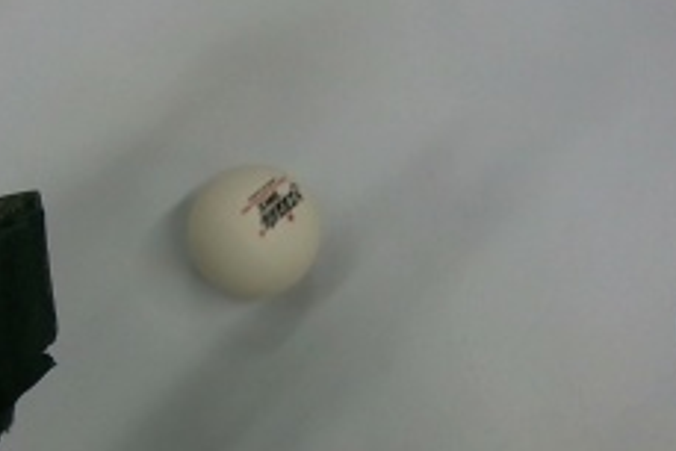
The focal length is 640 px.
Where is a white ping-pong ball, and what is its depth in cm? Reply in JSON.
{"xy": [255, 228], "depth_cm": 17.5}
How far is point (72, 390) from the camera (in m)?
0.194
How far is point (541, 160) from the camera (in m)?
0.228
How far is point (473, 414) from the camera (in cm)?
20.0
